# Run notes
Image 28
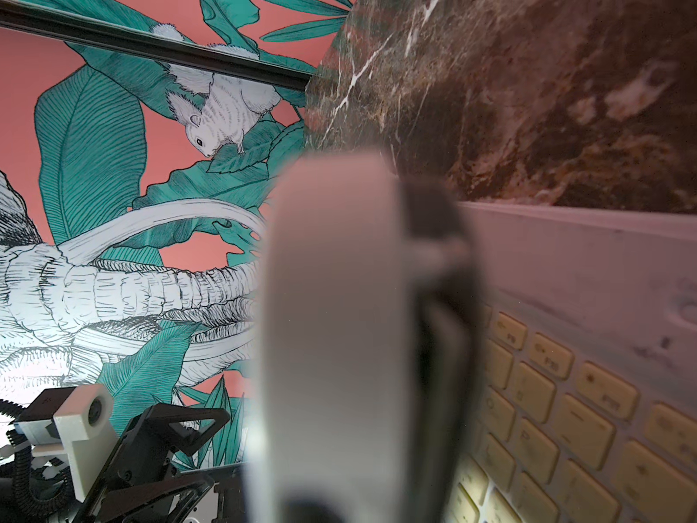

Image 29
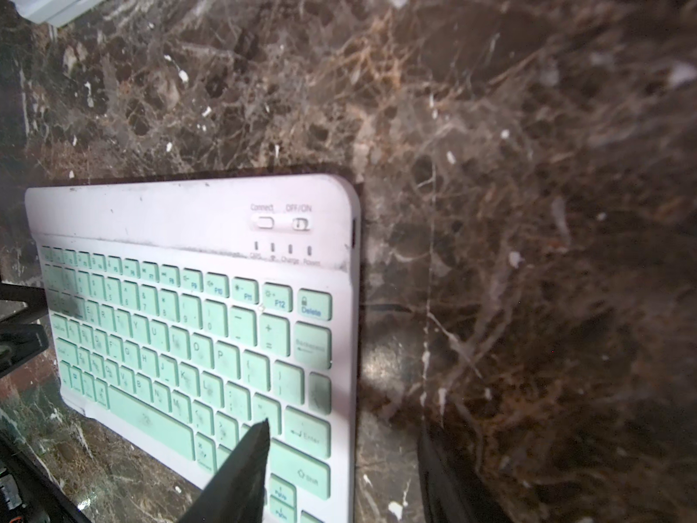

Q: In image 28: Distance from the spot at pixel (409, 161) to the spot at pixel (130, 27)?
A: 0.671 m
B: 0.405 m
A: A: 0.671 m
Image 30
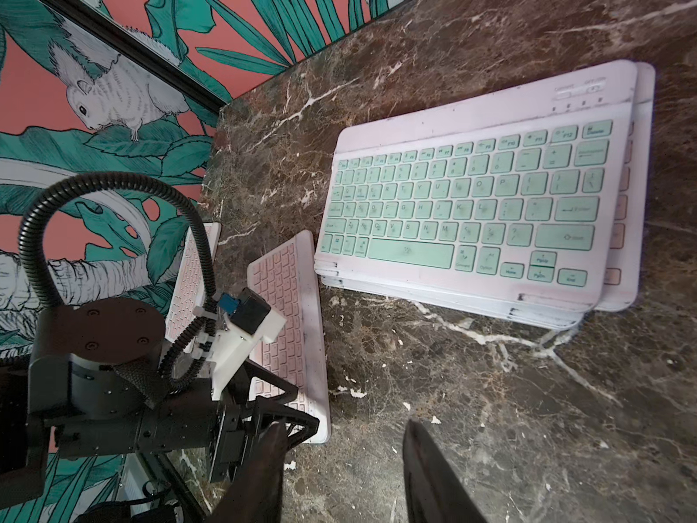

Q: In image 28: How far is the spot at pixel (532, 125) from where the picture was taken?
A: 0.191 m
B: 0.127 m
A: B: 0.127 m
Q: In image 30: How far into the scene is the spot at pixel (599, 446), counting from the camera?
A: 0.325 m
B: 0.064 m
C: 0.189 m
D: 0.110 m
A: C: 0.189 m
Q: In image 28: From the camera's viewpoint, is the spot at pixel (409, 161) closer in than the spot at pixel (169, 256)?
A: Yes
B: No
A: A: Yes
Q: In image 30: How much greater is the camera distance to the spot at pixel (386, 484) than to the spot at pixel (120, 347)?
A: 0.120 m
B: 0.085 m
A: B: 0.085 m
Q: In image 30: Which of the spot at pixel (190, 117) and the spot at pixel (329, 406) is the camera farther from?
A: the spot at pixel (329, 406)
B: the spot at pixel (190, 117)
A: B: the spot at pixel (190, 117)
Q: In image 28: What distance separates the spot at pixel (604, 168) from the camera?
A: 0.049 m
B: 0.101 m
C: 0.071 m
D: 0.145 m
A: B: 0.101 m
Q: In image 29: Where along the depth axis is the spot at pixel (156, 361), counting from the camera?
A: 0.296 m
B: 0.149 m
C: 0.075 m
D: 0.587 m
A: B: 0.149 m
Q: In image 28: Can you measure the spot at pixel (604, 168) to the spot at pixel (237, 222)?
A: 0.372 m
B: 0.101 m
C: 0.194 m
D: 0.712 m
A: D: 0.712 m
